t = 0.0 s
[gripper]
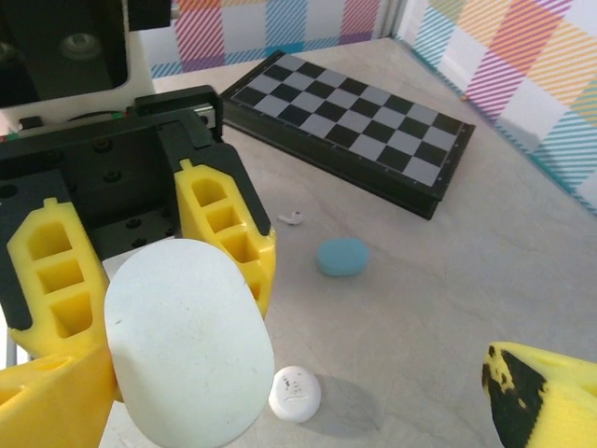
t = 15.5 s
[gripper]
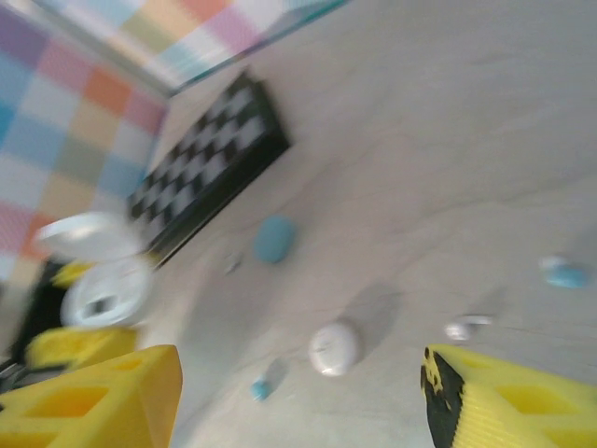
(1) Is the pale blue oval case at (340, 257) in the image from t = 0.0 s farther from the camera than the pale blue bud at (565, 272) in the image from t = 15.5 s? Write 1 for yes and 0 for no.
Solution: 1
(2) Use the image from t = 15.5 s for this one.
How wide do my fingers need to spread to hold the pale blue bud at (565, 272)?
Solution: 2.0 cm
